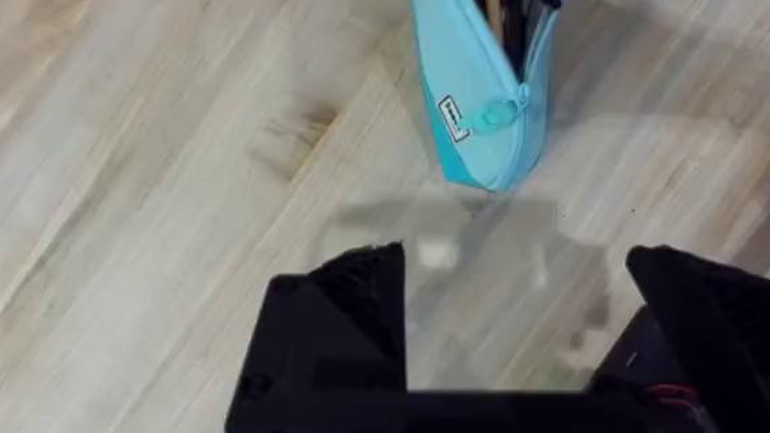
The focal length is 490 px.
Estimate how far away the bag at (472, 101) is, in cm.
35.3
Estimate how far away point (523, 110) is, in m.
0.32
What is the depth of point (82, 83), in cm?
41.9
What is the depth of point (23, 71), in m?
0.42
